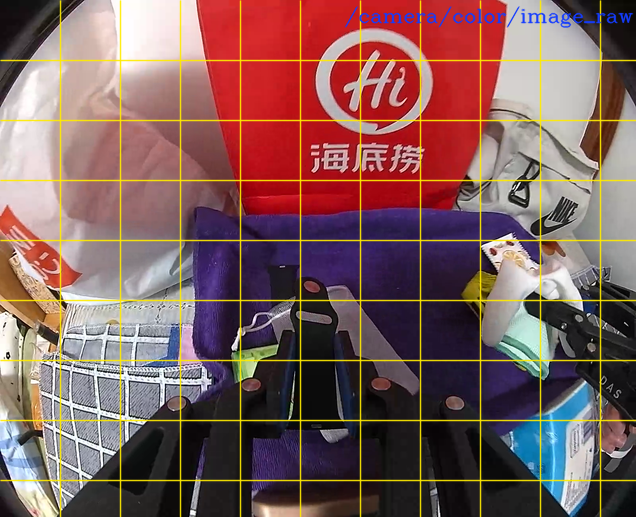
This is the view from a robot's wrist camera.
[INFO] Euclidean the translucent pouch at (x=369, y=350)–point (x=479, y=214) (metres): 0.198
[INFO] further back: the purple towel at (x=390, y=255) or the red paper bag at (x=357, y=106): purple towel
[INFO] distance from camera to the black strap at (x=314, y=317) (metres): 0.131
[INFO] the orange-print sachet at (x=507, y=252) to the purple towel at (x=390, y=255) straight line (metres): 0.137
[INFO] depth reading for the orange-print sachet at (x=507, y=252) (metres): 0.201
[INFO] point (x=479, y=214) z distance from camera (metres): 0.222
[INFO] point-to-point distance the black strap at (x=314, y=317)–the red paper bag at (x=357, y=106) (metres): 0.145
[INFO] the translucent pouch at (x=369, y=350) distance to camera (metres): 0.166
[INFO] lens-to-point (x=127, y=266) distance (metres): 0.150
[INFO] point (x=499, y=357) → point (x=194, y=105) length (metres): 0.391
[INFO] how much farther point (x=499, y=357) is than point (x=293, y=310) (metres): 0.036
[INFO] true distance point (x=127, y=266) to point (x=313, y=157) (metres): 0.171
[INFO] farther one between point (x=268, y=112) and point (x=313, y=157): point (x=313, y=157)
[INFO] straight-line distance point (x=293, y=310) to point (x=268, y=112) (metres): 0.134
